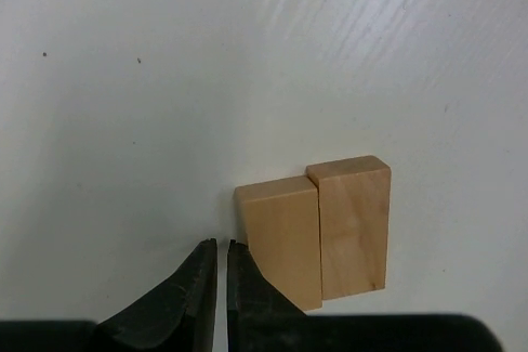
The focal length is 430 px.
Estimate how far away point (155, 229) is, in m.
0.147
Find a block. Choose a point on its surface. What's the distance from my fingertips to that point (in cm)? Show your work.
Where the fingertips would meet: pixel (221, 252), depth: about 14.9 cm
Block: pixel (353, 185), depth: about 13.9 cm
Forward = object depth - fingertip depth = 13.9 - 14.9 = -1.0 cm
Right of the fingertips: about 4.4 cm
Down from the fingertips: about -2.3 cm
Distance = sqrt(forward^2 + right^2 + down^2) = sqrt((-1.0)^2 + 4.4^2 + (-2.3)^2) = 5.1 cm
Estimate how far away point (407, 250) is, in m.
0.171
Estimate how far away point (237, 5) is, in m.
0.122
